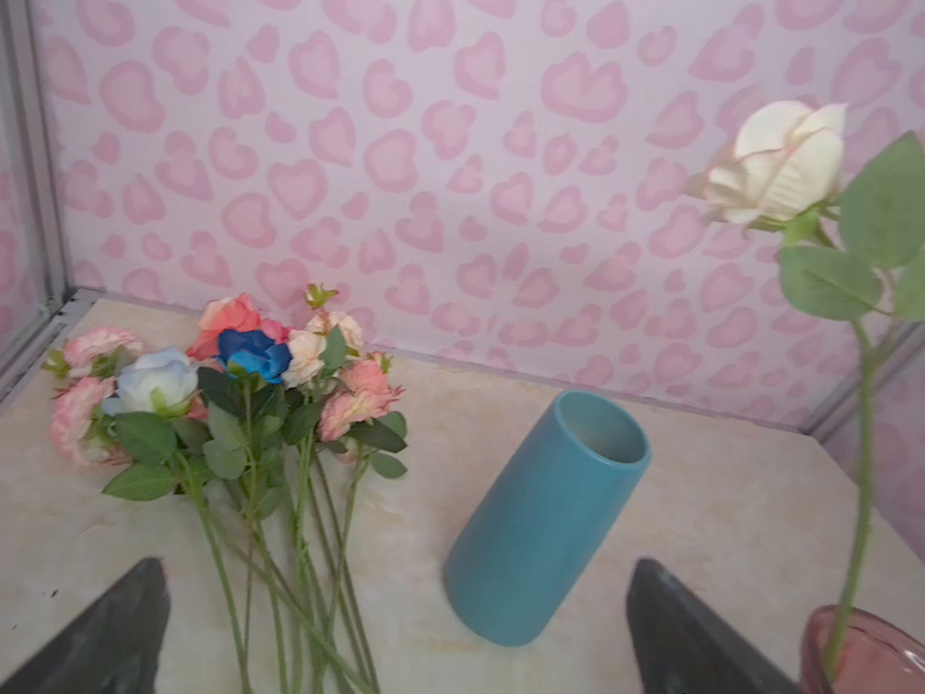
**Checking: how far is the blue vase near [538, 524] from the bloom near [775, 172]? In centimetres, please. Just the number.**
25.1

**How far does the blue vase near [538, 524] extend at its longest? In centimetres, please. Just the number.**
21.7

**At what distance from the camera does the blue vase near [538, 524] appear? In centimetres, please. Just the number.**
34.9

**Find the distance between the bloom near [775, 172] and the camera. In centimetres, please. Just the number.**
25.6

